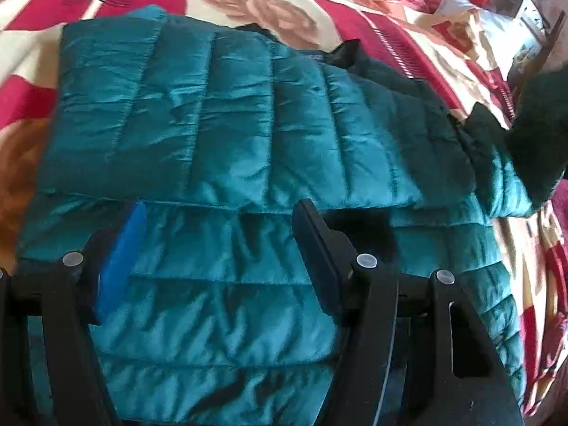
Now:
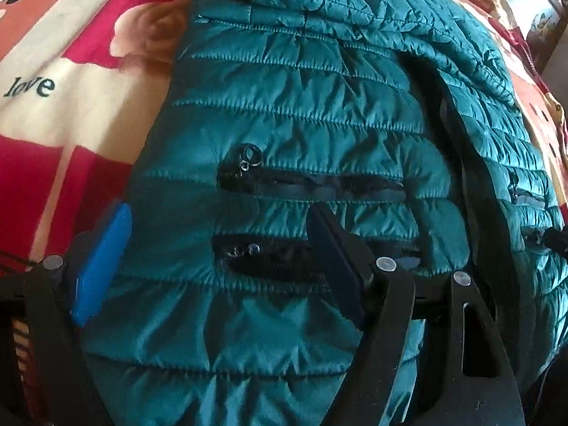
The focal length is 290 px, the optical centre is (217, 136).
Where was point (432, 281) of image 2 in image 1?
on the gripper
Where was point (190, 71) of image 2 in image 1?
hidden
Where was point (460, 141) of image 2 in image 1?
hidden
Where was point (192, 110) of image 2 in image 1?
hidden
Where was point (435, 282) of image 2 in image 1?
on the gripper
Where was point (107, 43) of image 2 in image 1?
out of view
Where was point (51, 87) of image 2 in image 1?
out of view
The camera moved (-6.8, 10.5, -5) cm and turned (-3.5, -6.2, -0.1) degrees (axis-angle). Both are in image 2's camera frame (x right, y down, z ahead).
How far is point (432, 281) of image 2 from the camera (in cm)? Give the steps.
Same point in image 1: it moves with the camera, so can't triangulate
Depth ≈ 6.1 cm
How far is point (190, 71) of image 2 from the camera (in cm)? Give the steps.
Same point in image 1: hidden, so can't triangulate
Depth ≈ 17.3 cm
